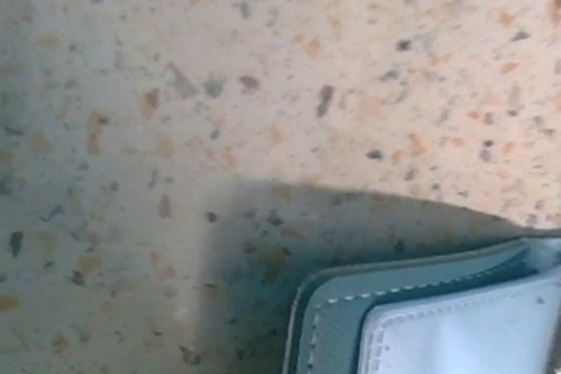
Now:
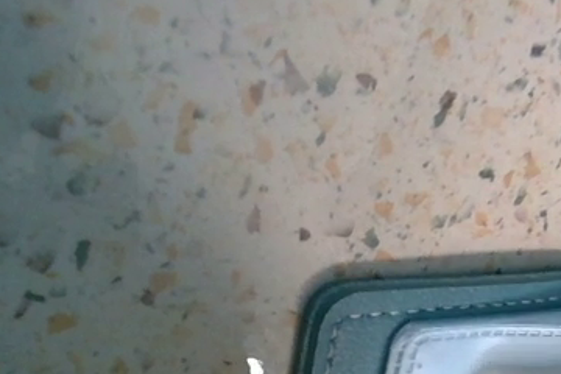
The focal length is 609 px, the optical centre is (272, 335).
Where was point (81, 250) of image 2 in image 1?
[15, 240]
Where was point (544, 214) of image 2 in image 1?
[437, 187]
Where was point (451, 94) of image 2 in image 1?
[329, 88]
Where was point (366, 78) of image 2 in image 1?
[249, 80]
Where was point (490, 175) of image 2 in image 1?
[377, 155]
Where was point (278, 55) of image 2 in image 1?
[167, 66]
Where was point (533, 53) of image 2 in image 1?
[400, 48]
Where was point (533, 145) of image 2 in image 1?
[415, 127]
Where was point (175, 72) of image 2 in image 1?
[78, 87]
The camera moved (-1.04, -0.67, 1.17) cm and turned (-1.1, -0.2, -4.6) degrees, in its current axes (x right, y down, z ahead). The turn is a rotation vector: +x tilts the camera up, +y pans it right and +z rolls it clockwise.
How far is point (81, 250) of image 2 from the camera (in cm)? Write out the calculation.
Match in image 1: (15, 240)
Lens distortion: small
Corrected for the turn = (15, 240) rotated by (1.1, 0.2, 4.6) degrees = (26, 208)
Disparity in x = 26 - 81 = -55 px
Pixels from centre = 26 - 272 = -246 px
Depth = (focal length * move right - pixels from centre * move ahead) / disparity = (609 * (-1.04) - (-246) * 1.17) / (-55) = (-633.36 - (-287.82)) / (-55) = -345.54 / (-55) = 6.3 cm
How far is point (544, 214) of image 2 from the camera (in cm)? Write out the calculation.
Match in image 1: (437, 187)
Lens distortion: small
Corrected for the turn = (437, 187) rotated by (1.1, 0.2, 4.6) degrees = (452, 188)
Disparity in x = 452 - 544 = -92 px
Pixels from centre = 452 - 272 = 180 px
Depth = (focal length * move right - pixels from centre * move ahead) / disparity = (609 * (-1.04) - 180 * 1.17) / (-92) = (-633.36 - 210.6) / (-92) = -843.96 / (-92) = 9.2 cm
